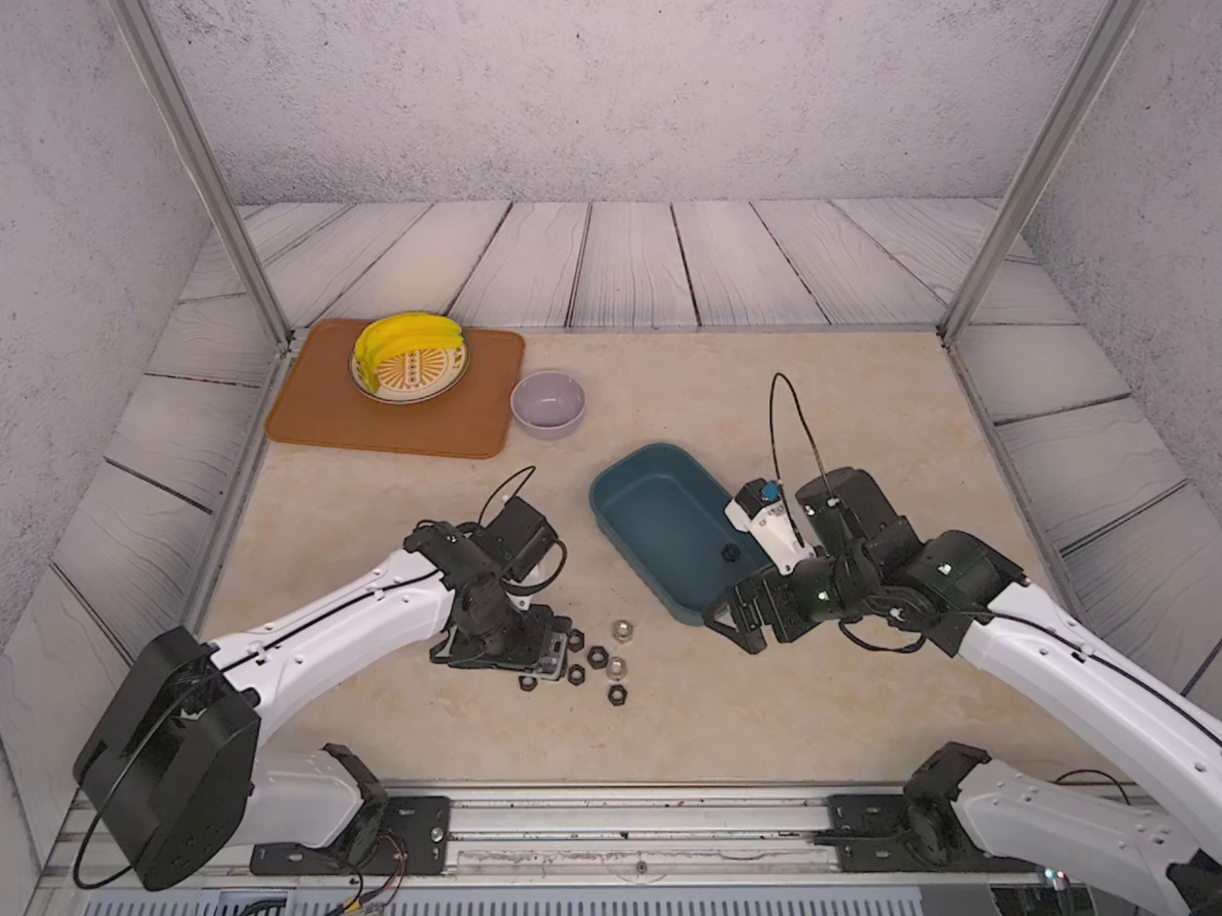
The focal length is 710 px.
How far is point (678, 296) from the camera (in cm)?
121.5
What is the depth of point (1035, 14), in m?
0.876
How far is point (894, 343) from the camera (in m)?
1.228
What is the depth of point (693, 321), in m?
1.264
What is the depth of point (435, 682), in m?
0.855
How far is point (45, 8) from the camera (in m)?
0.726
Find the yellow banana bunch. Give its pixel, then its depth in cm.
(396, 333), 115.8 cm
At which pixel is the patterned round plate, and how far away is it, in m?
(425, 374), 1.160 m
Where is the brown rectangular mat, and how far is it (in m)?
(321, 406), 1.130 m
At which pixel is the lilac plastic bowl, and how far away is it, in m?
(549, 404), 1.090 m
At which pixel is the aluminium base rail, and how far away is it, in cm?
(497, 834), 75.7 cm
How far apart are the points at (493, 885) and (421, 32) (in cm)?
97.5
